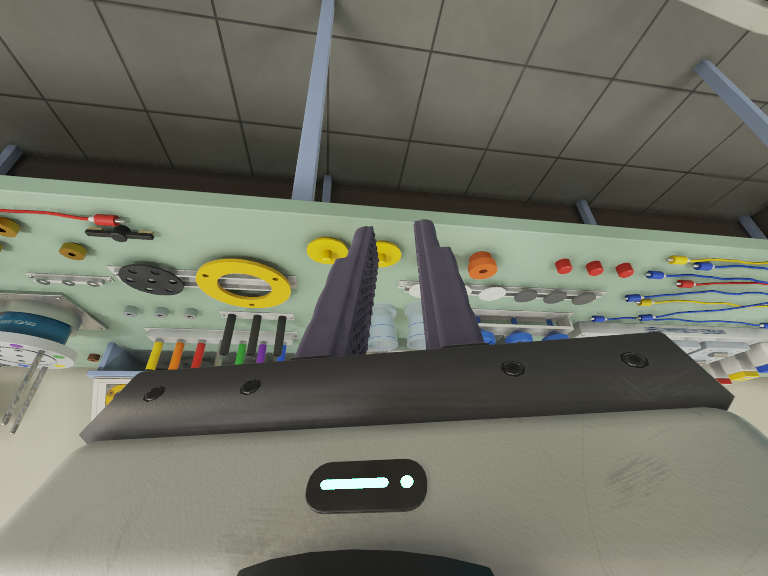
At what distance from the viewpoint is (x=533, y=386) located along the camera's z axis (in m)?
0.07

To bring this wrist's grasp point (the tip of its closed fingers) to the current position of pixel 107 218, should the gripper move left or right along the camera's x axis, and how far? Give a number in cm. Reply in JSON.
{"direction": "left", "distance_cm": 34.6}

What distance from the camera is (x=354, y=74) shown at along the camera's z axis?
1.04 m

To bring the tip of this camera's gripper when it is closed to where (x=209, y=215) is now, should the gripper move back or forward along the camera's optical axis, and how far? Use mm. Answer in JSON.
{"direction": "forward", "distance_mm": 217}

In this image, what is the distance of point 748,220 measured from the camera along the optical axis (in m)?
1.63

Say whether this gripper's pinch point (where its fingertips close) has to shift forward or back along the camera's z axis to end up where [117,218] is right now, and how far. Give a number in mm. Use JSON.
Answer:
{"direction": "forward", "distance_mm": 212}

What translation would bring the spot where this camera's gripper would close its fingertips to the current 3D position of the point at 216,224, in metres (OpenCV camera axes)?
(-0.227, -0.055, 0.232)

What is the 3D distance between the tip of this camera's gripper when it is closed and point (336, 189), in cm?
125.7

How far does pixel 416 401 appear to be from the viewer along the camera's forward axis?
0.07m

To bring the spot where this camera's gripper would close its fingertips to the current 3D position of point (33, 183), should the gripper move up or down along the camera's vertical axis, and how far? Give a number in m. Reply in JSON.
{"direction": "up", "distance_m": 0.094}

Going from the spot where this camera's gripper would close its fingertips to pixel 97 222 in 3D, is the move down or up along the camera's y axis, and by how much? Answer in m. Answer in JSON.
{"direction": "up", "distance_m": 0.052}

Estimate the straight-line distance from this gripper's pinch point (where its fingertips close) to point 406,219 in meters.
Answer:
0.25

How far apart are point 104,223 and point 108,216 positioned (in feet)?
0.03

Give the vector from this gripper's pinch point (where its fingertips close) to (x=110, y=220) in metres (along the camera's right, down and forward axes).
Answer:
(-0.343, -0.054, 0.203)

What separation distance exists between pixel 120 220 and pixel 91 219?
32 millimetres

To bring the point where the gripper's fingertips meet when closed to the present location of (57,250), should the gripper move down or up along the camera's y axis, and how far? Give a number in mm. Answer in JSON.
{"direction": "up", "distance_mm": 25}

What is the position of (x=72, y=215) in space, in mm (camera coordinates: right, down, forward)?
(-382, -89, 410)

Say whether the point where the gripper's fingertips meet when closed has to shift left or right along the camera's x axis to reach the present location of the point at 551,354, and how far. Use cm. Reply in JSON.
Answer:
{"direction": "right", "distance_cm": 2.9}

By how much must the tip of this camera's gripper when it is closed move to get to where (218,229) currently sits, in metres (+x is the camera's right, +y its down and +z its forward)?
(-0.229, -0.050, 0.240)
